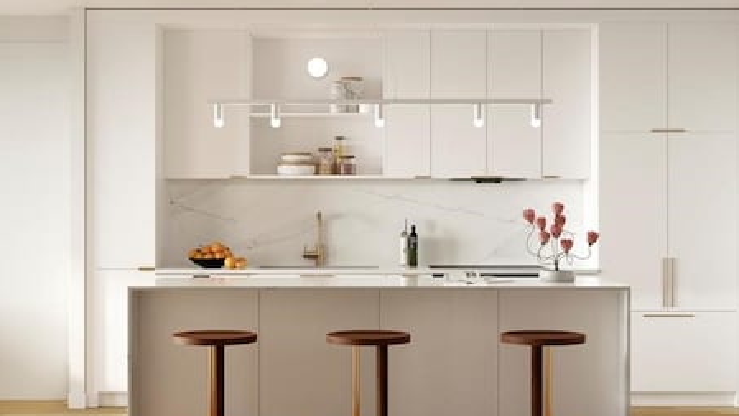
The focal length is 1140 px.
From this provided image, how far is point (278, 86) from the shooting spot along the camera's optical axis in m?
8.17

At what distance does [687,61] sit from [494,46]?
51.0 inches

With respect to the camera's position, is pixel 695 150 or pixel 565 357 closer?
pixel 565 357

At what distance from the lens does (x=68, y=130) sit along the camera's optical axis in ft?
26.3

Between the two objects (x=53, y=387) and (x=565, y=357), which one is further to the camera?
(x=53, y=387)

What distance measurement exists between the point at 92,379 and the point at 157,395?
1.89 metres

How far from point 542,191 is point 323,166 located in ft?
5.16

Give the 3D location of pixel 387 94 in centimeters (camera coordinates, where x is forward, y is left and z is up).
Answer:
(784, -12, 78)

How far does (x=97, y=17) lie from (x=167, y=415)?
10.0ft

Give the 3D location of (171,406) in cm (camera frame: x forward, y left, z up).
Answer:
(589, 102, -103)

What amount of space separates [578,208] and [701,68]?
128cm

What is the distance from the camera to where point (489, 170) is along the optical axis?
7.89m

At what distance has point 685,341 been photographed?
7610 millimetres

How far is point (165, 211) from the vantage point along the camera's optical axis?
7993 millimetres

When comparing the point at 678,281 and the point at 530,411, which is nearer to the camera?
the point at 530,411

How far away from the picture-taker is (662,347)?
7607 mm

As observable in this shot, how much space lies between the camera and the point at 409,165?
7.86m

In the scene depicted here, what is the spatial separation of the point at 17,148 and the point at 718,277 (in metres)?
4.88

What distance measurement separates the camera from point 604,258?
764 cm

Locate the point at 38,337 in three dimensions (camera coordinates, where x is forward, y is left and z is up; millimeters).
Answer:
(7950, 2298, -904)

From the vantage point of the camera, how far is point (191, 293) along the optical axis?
19.5 feet
